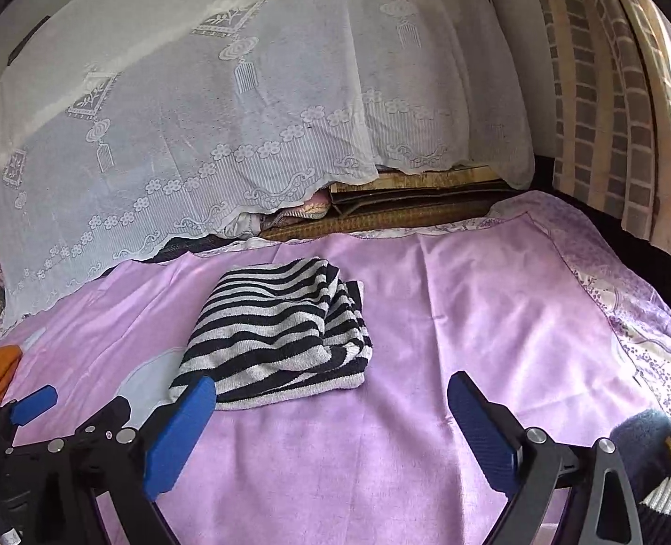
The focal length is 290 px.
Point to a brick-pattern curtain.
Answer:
(613, 91)

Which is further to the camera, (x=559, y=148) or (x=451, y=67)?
(x=451, y=67)

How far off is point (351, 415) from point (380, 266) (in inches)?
9.77

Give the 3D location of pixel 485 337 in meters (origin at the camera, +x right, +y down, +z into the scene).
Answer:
(0.166, 0.069, 0.283)

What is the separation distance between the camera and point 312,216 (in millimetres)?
678

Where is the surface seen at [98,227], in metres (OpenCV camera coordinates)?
(-0.690, -0.147, 0.627)

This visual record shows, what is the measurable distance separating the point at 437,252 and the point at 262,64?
0.549 metres

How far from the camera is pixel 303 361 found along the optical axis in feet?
0.848

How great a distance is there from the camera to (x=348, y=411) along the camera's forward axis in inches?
9.04

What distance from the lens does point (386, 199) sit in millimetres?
644

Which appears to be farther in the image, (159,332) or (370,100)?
(370,100)

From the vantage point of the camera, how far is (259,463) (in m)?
0.189

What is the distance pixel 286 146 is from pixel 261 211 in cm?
16.3

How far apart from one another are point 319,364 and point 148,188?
2.247 feet

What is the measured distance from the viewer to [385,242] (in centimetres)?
48.8

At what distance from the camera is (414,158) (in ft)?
1.937

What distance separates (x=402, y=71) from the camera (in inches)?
20.42

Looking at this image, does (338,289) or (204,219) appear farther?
(204,219)
